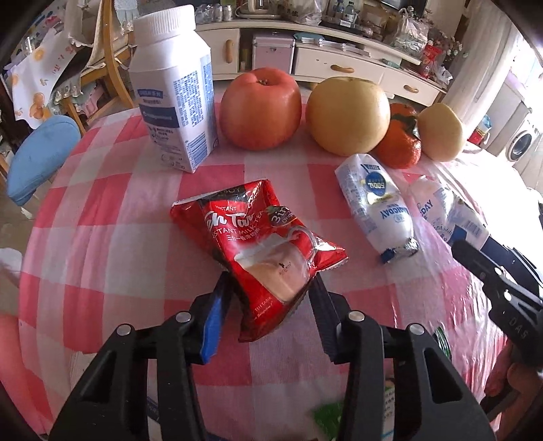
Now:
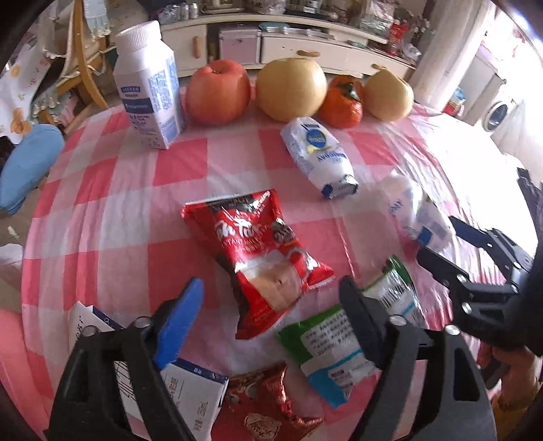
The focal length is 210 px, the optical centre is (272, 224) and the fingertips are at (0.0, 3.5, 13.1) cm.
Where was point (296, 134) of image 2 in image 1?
[355, 177]
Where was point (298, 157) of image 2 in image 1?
[357, 209]
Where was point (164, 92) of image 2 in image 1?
[194, 102]
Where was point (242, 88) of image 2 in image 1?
[292, 107]
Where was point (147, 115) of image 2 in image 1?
[171, 130]
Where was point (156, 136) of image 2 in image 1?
[180, 156]
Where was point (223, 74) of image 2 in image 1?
[270, 86]
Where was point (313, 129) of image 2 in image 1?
[373, 171]
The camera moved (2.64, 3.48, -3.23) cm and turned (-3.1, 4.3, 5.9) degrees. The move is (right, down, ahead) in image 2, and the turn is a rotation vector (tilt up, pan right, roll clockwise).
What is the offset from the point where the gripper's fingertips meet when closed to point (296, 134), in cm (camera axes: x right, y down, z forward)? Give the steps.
Same point in image 1: (355, 177)
Lens distortion: too large to triangulate
Depth ≈ 18.9 cm
Right of the camera ≈ 2.2 cm
Down from the camera ≈ -8.7 cm
From the fingertips = (right, down, depth) - fingertips = (2.2, -8.7, 18.9) - (0.0, 3.5, 13.1) = (2.2, -12.2, 5.8) cm
Between the fingers? no
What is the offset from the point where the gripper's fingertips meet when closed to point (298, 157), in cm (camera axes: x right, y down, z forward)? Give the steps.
Same point in image 1: (357, 209)
Lens distortion: too large to triangulate
Depth ≈ 18.0 cm
Right of the camera ≈ 2.3 cm
Down from the camera ≈ -5.9 cm
From the fingertips = (right, down, depth) - fingertips = (2.3, -5.9, 18.0) - (0.0, 3.5, 13.1) = (2.3, -9.4, 4.9) cm
Between the fingers? no
